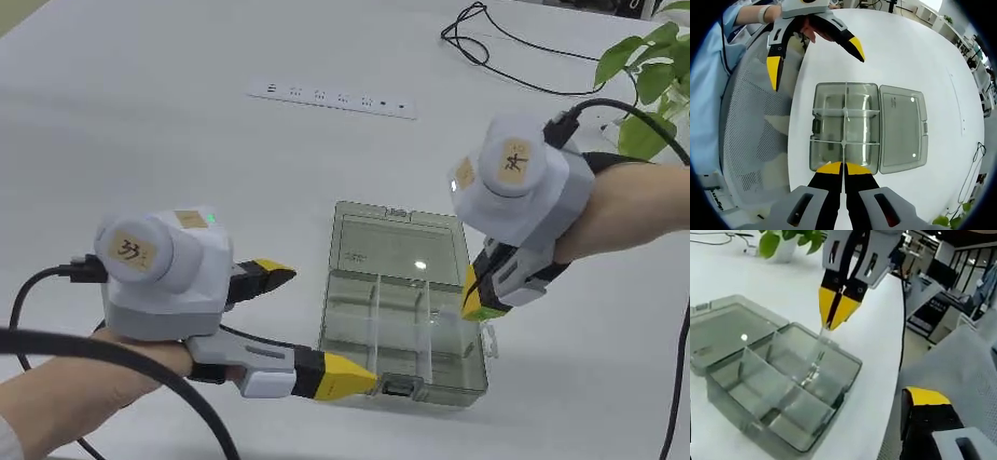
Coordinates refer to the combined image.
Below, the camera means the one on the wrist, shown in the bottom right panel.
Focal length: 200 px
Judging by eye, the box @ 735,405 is 5.5in from the camera.
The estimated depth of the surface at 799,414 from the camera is 8.4in.
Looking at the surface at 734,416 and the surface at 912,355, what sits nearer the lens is the surface at 734,416.
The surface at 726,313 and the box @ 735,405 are 6.6in apart.
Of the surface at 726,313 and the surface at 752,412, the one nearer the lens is the surface at 752,412.
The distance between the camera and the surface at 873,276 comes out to 7.7in.
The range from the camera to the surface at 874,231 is 7.0in.
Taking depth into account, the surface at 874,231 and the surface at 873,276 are 1.9in apart.
